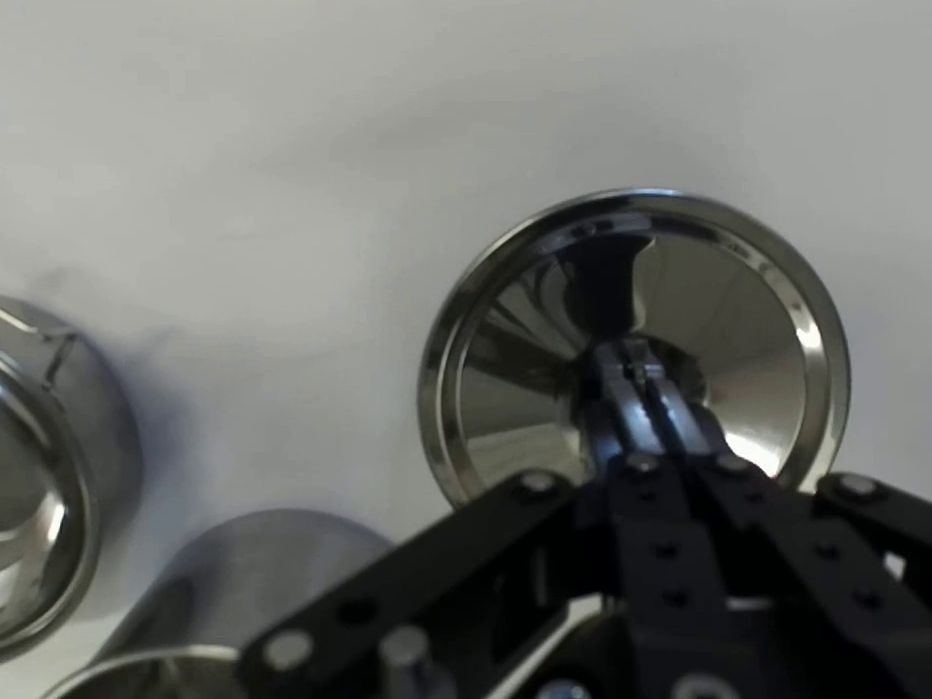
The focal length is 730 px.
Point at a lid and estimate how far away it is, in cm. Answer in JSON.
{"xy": [744, 324], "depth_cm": 17.9}
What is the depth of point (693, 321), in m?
0.179
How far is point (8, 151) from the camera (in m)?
0.192
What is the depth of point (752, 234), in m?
0.174
